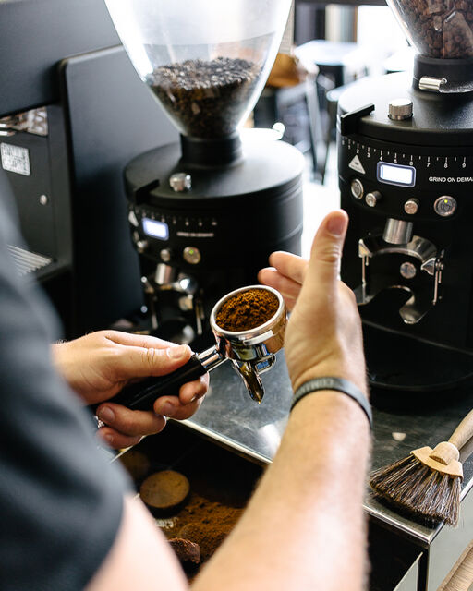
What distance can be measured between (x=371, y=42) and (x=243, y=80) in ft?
11.2

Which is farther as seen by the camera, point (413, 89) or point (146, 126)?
point (146, 126)

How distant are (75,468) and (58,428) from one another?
1.1 inches

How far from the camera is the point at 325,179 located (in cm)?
385

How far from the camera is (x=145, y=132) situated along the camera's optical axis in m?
1.42

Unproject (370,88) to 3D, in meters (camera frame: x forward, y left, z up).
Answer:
(1.10, -0.21, 0.32)

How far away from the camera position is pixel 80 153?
130 cm

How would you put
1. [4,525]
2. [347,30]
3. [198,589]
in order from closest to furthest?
[4,525], [198,589], [347,30]

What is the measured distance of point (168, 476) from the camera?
3.77 ft

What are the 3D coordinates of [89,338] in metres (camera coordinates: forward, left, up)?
(0.99, 0.20, -0.06)

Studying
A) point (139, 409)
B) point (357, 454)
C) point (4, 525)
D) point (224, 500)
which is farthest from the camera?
point (224, 500)

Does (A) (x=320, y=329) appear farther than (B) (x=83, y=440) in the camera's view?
Yes

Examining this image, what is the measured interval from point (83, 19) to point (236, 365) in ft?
2.39

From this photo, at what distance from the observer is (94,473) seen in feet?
1.53

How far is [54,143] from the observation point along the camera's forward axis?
133cm

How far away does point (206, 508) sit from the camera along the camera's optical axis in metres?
1.11

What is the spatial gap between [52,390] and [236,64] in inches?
33.3

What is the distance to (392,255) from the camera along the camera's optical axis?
1059 millimetres

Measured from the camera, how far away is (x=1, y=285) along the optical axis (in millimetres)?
441

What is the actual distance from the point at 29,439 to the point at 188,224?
72cm

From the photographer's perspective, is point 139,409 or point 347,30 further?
point 347,30

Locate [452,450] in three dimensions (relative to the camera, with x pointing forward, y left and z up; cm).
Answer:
(94, -28, -20)

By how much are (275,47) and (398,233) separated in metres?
0.41
